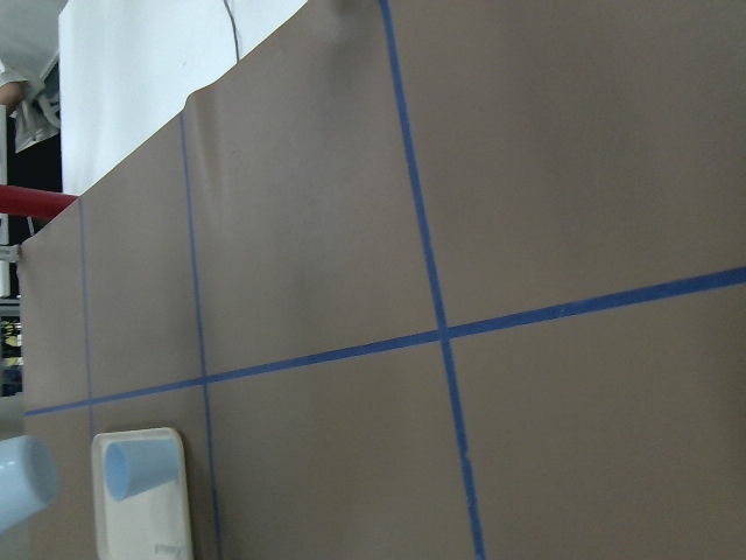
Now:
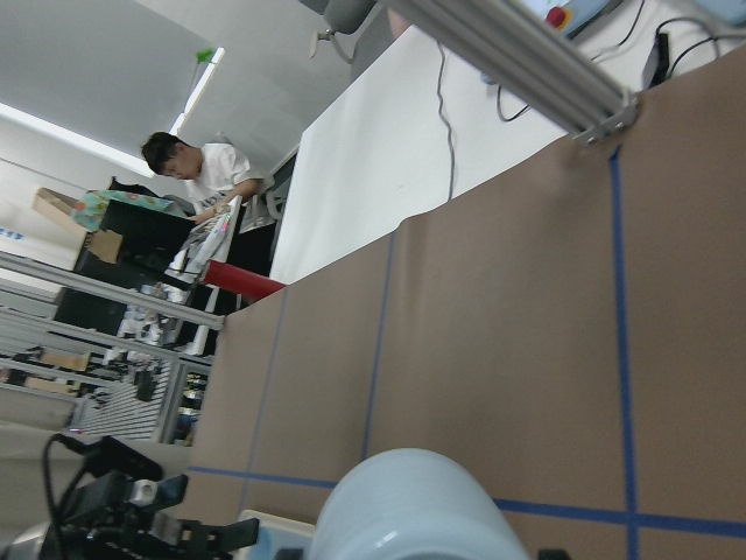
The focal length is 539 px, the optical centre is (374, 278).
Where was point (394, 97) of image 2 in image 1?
out of view
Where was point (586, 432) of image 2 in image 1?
[396, 269]
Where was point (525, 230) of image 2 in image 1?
[312, 84]
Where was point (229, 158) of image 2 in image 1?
out of view
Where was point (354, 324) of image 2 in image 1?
[163, 221]
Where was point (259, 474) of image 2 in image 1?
[102, 398]
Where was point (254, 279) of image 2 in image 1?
[42, 196]
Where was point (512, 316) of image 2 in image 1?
[315, 176]
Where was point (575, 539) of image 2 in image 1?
[399, 365]
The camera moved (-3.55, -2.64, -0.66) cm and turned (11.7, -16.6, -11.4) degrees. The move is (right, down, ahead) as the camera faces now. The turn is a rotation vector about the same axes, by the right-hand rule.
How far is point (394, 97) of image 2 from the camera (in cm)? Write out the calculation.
Match in image 1: out of view, so can't triangulate
Estimated depth ≈ 130.0 cm
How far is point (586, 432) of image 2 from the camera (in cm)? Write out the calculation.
Match in image 1: (396, 269)
Lens distortion: small
Corrected for the turn = (396, 269) rotated by (-11.7, 16.6, 11.4) degrees = (550, 404)
Parallax in x = 550 - 586 = -36 px
Pixels from centre = 550 - 374 = 176 px
Depth = (focal length · move right - pixels from centre · move ahead) / parallax = (539 · (-3.55) - 176 · (-0.66)) / (-36) = (-1913.45 - (-116.16)) / (-36) = -1797.29 / (-36) = 49.9 cm
